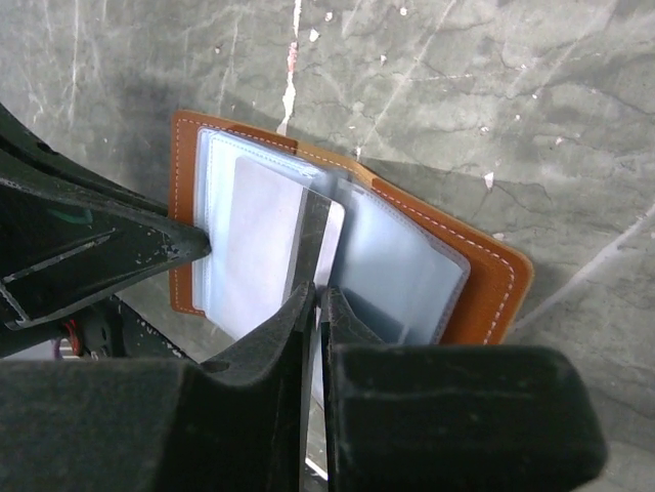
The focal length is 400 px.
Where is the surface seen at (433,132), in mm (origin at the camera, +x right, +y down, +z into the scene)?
(31, -35, 128)

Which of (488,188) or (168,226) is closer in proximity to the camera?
(488,188)

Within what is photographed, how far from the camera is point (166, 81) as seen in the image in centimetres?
20.1

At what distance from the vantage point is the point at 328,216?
0.467 ft

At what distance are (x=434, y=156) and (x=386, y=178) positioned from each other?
0.063 ft

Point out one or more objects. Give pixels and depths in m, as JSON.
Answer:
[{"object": "credit card", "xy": [260, 246], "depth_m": 0.167}, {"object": "card holder", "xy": [490, 278], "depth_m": 0.121}]

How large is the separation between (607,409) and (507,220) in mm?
63

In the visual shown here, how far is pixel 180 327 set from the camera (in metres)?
0.257

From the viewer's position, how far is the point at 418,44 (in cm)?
12.4

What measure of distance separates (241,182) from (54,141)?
22.5 cm

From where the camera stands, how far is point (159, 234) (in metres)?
0.176

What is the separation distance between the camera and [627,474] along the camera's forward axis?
0.118m

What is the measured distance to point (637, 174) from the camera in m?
0.100

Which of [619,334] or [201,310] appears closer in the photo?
[619,334]

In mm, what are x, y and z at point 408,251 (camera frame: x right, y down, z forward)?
(24, 3, 130)

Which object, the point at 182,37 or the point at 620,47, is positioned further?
the point at 182,37

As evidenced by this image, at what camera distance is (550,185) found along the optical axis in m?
0.112

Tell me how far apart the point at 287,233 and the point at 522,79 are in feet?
0.307
